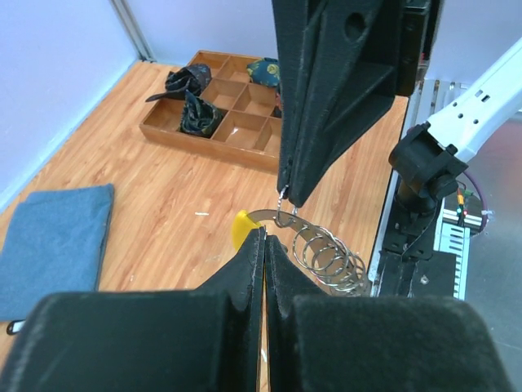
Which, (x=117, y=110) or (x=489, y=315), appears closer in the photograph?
(x=489, y=315)

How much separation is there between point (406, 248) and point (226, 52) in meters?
0.635

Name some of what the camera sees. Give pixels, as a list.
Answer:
- yellow-headed key (241, 229)

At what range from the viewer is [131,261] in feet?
1.779

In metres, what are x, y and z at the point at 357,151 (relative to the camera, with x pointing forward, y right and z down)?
(0.600, 0.173, -0.089)

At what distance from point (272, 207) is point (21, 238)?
0.464 m

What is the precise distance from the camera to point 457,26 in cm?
58.0

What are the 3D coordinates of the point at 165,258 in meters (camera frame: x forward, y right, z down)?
(0.535, -0.168, 0.100)

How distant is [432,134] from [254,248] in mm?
374

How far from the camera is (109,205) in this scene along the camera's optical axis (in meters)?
0.592

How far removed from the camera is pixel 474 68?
2.068 feet

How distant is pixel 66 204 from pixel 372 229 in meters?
0.561

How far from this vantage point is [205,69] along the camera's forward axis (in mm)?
676

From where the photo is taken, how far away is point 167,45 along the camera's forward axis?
0.863 metres

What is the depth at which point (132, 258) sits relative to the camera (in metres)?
0.545

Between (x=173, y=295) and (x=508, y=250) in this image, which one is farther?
(x=508, y=250)

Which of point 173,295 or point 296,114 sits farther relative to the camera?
point 296,114

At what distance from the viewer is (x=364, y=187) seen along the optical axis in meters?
0.556
